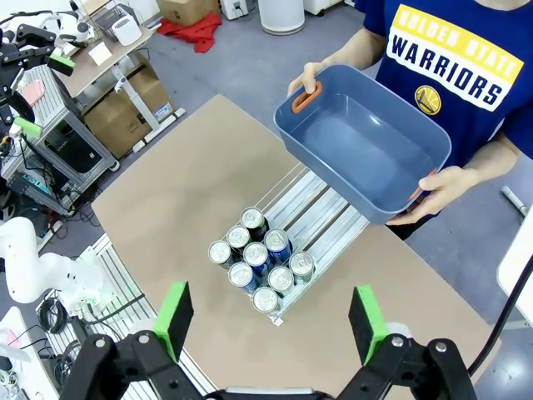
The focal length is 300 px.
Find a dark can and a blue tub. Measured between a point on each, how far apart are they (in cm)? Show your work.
Dark can: pixel (254, 221), depth ≈ 66.6 cm
Blue tub: pixel (358, 135), depth ≈ 55.9 cm
Offset across the image ≈ 27.0 cm
Depth offset = 66.6 − 55.9 = 10.7 cm
Distance = √(offset across the image² + depth offset²) = √(27.0² + 10.7²) = 29.0 cm
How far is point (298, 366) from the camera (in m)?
0.65
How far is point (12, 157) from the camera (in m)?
1.29
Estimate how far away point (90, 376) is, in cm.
7.3
